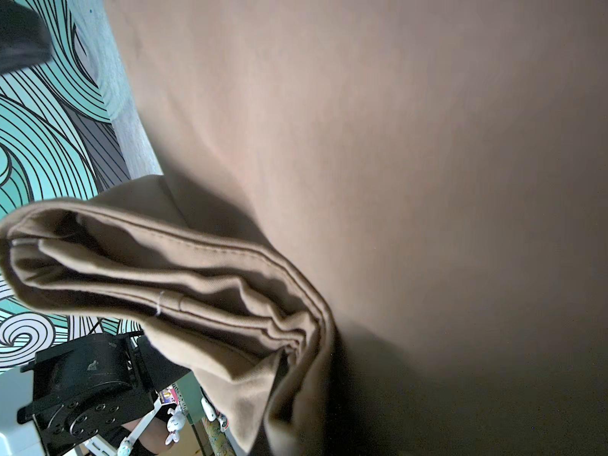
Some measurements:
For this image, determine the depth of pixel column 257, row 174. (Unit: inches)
roughly 2.7in

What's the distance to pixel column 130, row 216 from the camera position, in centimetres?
roughly 8.4cm

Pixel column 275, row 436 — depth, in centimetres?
roughly 6.3cm

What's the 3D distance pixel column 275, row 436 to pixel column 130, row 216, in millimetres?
roughly 75mm

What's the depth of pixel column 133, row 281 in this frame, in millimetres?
roughly 88mm

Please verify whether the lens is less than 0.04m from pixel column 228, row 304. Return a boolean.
false

